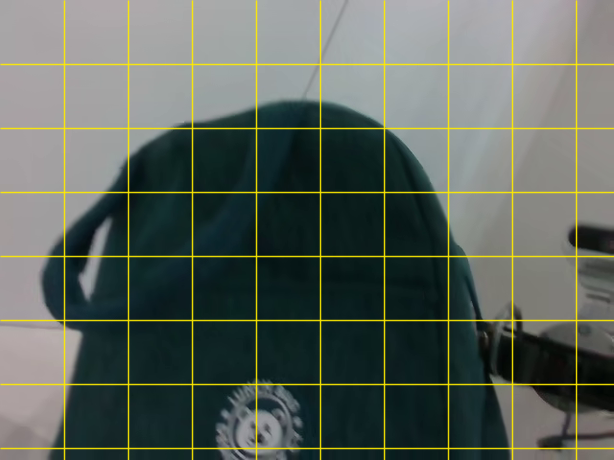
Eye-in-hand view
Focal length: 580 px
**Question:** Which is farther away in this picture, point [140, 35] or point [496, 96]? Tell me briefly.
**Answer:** point [496, 96]

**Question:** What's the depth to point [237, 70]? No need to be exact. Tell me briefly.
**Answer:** About 583 millimetres.

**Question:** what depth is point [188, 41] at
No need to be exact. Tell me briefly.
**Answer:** Roughly 524 millimetres from the viewpoint.

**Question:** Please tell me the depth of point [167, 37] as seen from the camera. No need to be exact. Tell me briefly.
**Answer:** Approximately 505 millimetres.

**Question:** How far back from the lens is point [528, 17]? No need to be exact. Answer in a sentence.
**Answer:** I'd say 1150 millimetres.

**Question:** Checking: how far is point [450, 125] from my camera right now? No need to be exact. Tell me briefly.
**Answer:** 1049 millimetres or so.

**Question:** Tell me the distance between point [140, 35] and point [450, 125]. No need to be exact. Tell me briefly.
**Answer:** Around 692 millimetres, point to point.

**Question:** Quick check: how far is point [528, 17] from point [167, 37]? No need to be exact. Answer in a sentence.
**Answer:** That's roughly 888 millimetres.

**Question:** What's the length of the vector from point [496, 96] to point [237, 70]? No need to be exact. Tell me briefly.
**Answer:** About 752 millimetres, straight-line.

